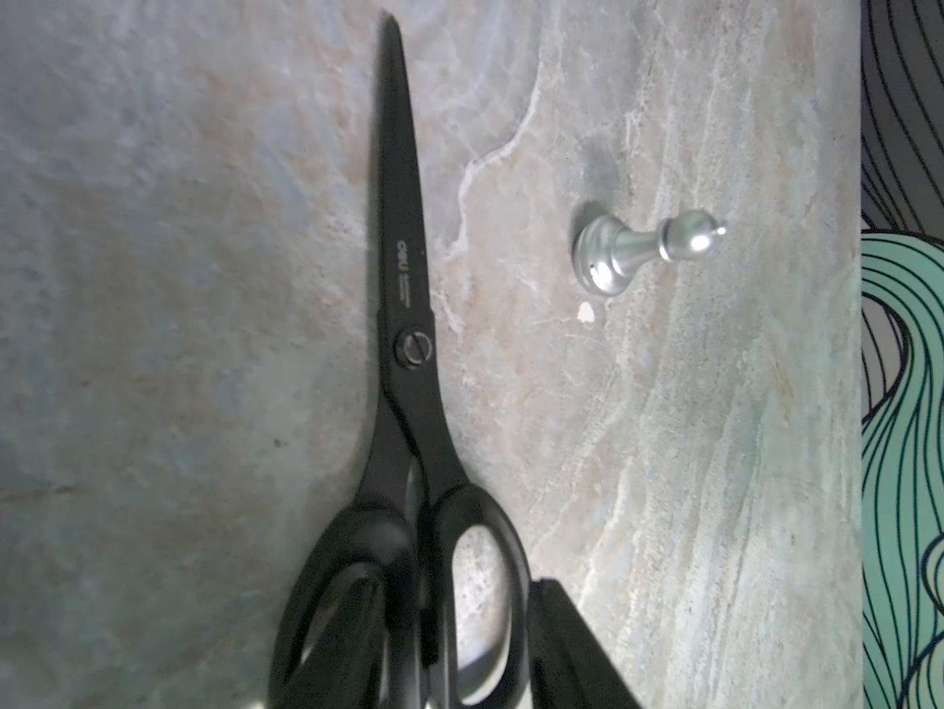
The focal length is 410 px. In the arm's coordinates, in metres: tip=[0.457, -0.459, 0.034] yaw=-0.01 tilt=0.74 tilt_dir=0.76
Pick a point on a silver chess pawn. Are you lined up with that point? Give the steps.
Silver chess pawn: pixel (630, 251)
Going straight down, the gripper lands at: (428, 573)
Offset right in the image: about 0.074 m
Offset up in the image: about 0.089 m
Image right, in the arm's axes = (cos(yaw), sin(yaw)) = (cos(-0.01), sin(-0.01)) = (1.000, -0.010)
Image up, in the arm's axes = (-sin(yaw), cos(yaw)) = (0.010, 1.000)
Move = offset right * image right + offset up * image up = 0.074 * (1.000, -0.010) + 0.089 * (0.010, 1.000) = (0.075, 0.088) m
Goal = tip + move = (0.457, -0.459) + (0.075, 0.088) = (0.532, -0.371) m
Distance to move = sqrt(0.075^2 + 0.088^2) = 0.116 m
Lined up (within 0.02 m)? 0.116 >= 0.02, so no
